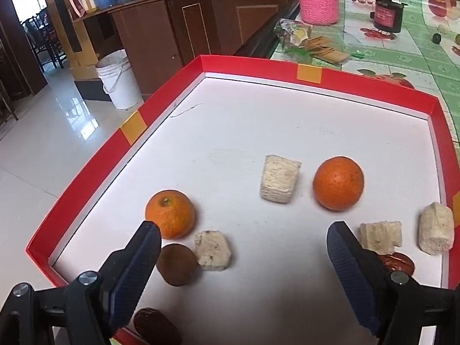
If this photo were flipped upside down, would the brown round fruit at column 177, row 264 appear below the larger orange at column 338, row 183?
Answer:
no
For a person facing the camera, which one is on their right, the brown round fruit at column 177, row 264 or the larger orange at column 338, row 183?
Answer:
the brown round fruit
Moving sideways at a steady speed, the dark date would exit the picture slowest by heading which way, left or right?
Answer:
right
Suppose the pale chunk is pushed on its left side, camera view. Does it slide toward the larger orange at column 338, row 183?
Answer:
yes
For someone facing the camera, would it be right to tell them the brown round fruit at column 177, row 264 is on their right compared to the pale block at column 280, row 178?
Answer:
yes
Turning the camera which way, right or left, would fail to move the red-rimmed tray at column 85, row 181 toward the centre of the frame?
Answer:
right
